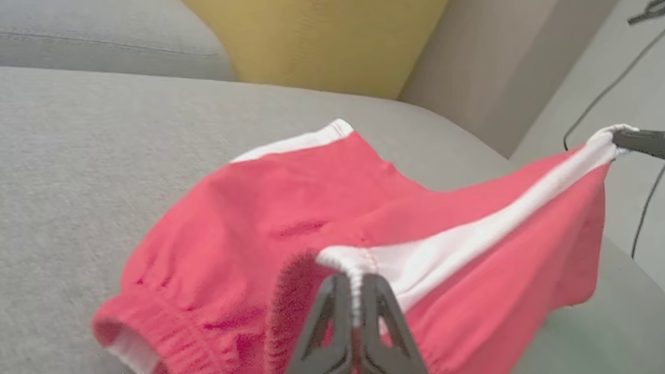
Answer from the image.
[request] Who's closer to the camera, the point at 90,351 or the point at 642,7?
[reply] the point at 90,351
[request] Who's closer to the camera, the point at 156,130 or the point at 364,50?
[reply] the point at 156,130
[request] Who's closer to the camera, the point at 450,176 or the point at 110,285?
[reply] the point at 110,285
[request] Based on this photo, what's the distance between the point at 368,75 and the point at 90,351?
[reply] 65.1 cm
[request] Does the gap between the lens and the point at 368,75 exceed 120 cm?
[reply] no
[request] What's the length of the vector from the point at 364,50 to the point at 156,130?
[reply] 45.9 cm
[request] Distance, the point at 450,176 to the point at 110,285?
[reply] 36.2 cm
